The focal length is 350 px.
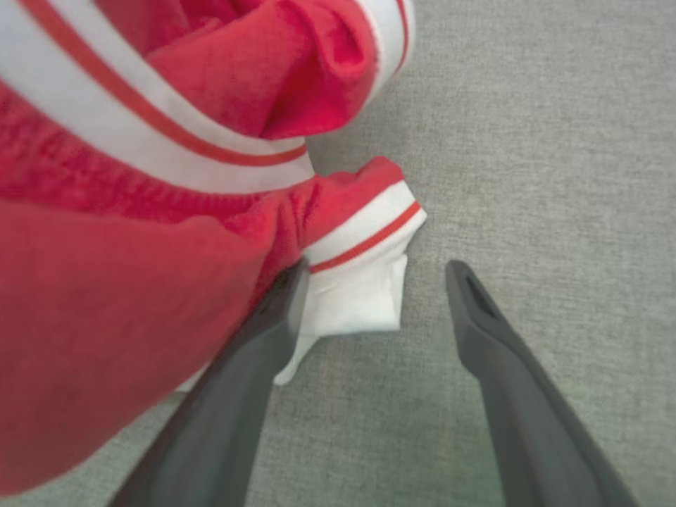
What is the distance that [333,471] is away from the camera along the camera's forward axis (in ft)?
0.369

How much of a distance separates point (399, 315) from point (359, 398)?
1.23 inches

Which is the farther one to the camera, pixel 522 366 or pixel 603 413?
pixel 603 413

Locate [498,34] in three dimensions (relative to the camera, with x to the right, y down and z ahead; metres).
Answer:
(0.074, -0.102, 0.149)

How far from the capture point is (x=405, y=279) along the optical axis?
0.399ft

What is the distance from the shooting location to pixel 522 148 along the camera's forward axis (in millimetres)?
126

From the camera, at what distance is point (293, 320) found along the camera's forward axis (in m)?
0.088

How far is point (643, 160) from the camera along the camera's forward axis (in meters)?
0.113

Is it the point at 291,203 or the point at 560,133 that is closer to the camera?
the point at 291,203

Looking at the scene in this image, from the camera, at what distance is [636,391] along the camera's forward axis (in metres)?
0.094

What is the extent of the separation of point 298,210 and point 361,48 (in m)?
0.044

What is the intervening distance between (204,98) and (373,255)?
0.212 feet

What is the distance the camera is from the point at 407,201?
117mm

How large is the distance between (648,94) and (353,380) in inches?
6.34

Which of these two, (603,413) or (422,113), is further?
(422,113)

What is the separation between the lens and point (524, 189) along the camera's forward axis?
0.121 meters

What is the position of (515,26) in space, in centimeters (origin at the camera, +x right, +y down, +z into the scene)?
(8.3, -10.7, 14.9)

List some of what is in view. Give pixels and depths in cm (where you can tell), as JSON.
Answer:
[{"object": "red cloth", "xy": [108, 211]}, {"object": "white striped cuff", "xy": [361, 296], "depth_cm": 11.1}]
